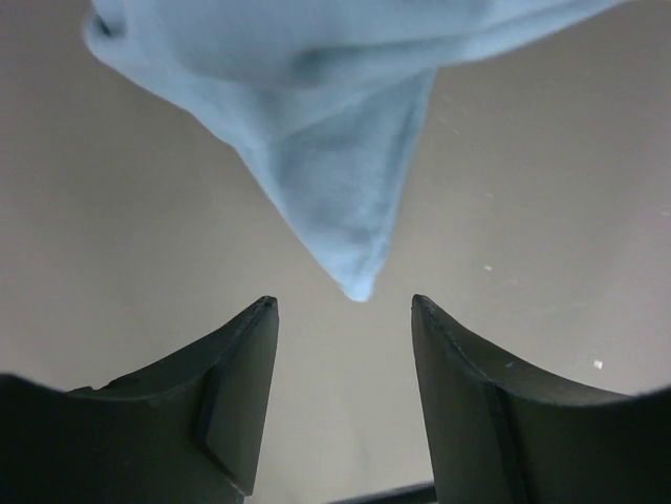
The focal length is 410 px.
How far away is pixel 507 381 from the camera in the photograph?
0.237ft

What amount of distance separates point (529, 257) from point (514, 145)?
7.0 cm

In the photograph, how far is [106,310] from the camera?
20.0cm

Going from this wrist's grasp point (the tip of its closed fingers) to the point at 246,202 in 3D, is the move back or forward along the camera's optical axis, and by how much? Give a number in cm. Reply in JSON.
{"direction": "forward", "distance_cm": 2.9}

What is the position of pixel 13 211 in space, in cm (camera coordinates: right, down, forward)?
(-13.4, -1.7, 16.6)

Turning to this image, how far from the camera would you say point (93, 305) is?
0.647 feet

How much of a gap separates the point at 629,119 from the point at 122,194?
225 mm

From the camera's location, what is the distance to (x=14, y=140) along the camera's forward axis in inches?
5.91

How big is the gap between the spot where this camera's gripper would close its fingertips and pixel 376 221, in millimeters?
43

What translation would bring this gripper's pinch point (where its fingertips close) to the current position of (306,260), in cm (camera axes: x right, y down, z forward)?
(-1.8, -1.5, 5.3)

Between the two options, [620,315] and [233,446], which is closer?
[233,446]

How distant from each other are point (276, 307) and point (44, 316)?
0.434 ft

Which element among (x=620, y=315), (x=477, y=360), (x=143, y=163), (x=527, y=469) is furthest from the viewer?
(x=620, y=315)

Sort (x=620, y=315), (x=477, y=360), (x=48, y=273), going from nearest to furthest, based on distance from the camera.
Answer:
(x=477, y=360) < (x=48, y=273) < (x=620, y=315)

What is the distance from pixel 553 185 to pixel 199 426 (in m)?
0.191

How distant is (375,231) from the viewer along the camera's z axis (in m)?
0.176

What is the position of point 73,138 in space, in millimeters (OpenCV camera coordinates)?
(-101, -43, 153)

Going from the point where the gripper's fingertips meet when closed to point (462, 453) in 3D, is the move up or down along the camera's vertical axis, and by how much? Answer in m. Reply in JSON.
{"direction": "down", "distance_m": 0.022}

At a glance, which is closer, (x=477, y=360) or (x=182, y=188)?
(x=477, y=360)

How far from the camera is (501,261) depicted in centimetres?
22.2

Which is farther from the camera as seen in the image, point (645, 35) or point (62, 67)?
point (645, 35)

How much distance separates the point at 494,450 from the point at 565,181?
0.171m

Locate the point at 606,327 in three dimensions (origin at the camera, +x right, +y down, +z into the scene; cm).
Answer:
(17.5, 4.9, 26.7)

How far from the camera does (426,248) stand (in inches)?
8.22

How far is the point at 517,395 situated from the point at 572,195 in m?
0.177

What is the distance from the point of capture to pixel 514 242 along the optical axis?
0.706 feet

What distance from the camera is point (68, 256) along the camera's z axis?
181 mm
